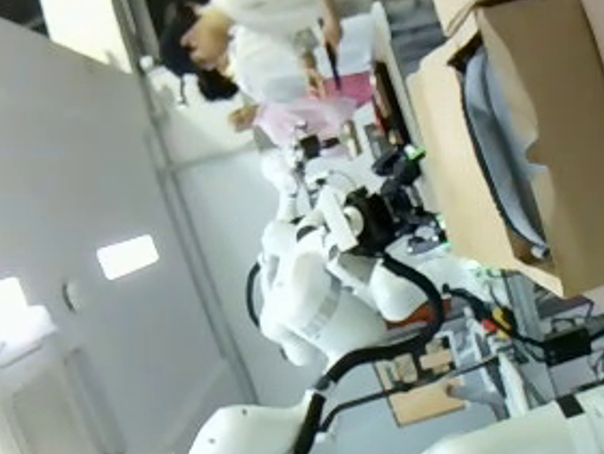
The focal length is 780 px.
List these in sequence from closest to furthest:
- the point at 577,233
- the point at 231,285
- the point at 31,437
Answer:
the point at 577,233 → the point at 31,437 → the point at 231,285

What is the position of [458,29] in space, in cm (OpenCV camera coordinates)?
(13.2, -17.6, 66.6)

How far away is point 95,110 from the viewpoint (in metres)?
5.165

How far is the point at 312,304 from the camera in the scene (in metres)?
1.112

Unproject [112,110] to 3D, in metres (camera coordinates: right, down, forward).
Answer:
(-1.355, -0.847, 5.505)

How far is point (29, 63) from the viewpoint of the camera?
13.796 ft

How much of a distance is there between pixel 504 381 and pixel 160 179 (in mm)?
4055

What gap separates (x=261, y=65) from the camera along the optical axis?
13.535ft

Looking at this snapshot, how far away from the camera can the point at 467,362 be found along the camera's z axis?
125.61 inches

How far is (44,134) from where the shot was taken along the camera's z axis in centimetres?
416.0

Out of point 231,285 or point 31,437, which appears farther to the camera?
point 231,285

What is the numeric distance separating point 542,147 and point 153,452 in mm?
3749

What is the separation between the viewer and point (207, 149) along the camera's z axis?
20.702 feet

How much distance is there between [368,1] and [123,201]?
2963 mm

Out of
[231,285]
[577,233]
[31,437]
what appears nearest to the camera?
[577,233]

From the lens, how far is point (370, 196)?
1078mm

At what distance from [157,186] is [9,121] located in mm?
2291

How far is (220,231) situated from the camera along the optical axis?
6333mm

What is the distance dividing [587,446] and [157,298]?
447.7 cm

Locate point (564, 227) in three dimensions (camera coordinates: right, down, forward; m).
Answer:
(0.203, -0.003, 0.590)

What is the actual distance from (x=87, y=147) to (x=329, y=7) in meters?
2.698

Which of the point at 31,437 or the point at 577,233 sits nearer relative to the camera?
the point at 577,233
